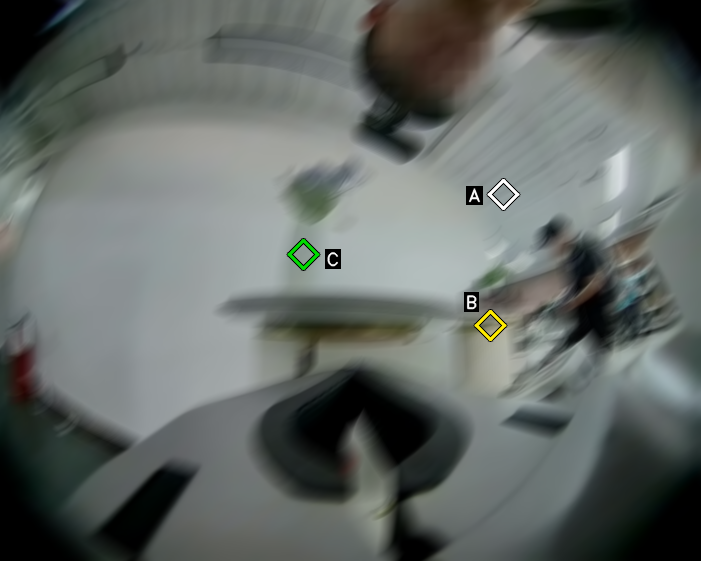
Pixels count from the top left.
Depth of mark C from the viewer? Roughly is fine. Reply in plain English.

It's 30 centimeters away.

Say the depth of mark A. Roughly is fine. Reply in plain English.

That's 204 centimeters.

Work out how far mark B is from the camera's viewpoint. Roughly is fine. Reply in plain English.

It's 58 centimeters away.

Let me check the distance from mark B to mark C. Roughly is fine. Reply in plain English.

Roughly 75 centimeters in a straight line.

